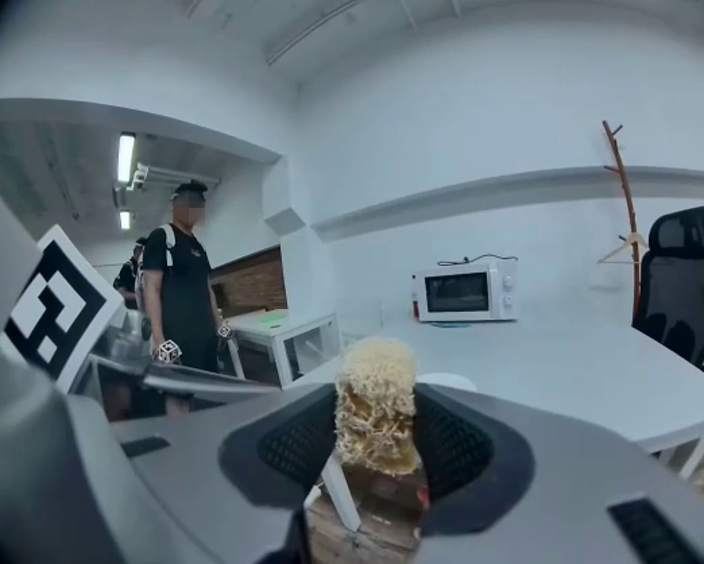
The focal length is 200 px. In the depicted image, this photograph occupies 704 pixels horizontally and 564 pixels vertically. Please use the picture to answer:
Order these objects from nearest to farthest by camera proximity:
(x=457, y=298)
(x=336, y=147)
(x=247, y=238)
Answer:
(x=457, y=298), (x=336, y=147), (x=247, y=238)

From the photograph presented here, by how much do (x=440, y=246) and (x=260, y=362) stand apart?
2586 mm

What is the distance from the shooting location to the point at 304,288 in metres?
1.760

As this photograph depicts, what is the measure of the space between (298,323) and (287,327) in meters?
0.099

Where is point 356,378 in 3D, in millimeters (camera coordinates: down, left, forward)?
(51, -2, 103)

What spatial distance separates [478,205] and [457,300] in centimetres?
71.9

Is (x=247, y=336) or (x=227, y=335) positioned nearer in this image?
(x=227, y=335)

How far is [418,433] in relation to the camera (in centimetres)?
9.2

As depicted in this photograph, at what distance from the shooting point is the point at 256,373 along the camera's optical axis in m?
2.248

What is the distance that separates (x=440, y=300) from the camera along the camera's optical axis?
0.830 metres

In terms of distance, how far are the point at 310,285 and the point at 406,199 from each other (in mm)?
1015

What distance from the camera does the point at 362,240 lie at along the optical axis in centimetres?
159.1

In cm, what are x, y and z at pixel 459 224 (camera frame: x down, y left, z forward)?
(-37.0, -67.7, 116.9)

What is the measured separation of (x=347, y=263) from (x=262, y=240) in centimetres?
116.5

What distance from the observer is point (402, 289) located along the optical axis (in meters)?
1.421

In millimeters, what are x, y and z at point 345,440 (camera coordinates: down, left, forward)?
(89, 5, 98)

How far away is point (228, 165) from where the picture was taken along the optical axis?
2.716 metres

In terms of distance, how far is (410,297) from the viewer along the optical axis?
4.555ft

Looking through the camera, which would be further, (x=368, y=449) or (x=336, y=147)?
(x=336, y=147)

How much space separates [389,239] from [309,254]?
2.205ft

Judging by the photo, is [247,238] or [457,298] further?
[247,238]

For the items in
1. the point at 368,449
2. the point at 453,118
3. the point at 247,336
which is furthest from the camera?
the point at 247,336

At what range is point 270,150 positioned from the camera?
152.8cm
